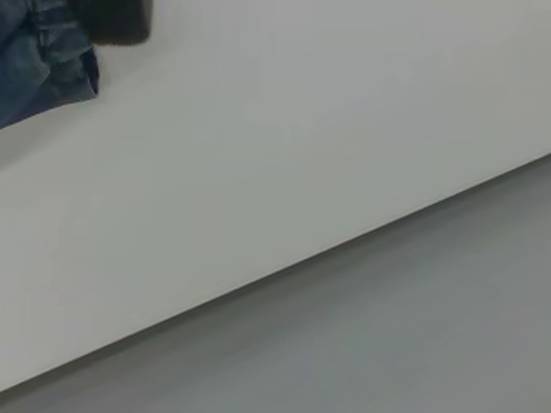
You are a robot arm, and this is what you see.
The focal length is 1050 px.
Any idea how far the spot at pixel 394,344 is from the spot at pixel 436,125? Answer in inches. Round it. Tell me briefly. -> approx 5 inches
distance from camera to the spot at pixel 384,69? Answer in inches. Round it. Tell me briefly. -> That's 21 inches.
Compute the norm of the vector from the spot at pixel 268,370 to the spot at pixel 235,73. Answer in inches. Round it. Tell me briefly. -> Roughly 7 inches in a straight line.
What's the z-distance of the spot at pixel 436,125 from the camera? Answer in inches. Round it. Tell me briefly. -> 22 inches from the camera.
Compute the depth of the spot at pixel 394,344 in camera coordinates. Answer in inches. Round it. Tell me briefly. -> 22 inches or so.
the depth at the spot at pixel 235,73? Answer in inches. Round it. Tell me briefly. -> The camera is 20 inches from the spot at pixel 235,73.
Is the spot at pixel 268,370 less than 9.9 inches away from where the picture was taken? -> nope
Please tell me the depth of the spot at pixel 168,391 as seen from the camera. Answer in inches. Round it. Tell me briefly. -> About 23 inches from the camera.
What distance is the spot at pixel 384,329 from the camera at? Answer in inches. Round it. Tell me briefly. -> 23 inches, roughly.
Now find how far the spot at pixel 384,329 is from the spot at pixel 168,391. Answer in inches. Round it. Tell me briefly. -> I get 5 inches.
